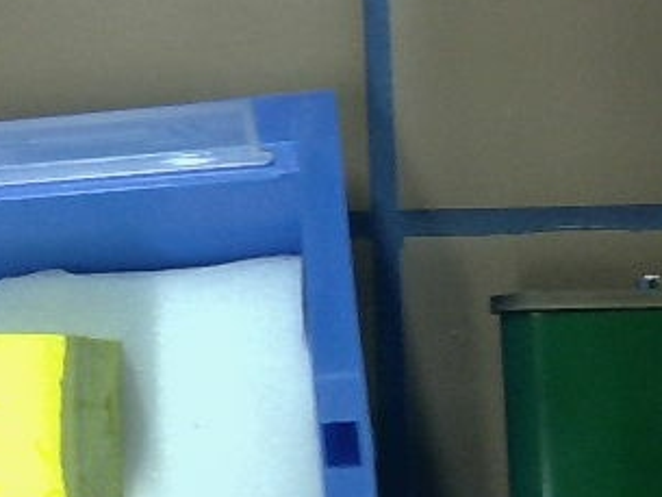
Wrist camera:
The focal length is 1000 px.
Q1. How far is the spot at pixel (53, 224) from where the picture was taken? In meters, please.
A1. 0.318 meters

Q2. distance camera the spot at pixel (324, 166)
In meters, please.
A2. 0.293 meters

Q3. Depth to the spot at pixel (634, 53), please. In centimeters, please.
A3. 36.9 centimeters

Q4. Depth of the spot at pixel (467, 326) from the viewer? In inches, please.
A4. 14.2 inches

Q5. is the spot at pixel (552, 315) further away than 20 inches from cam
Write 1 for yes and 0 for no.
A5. 0

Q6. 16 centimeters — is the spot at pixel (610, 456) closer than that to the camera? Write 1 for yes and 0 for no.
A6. 0

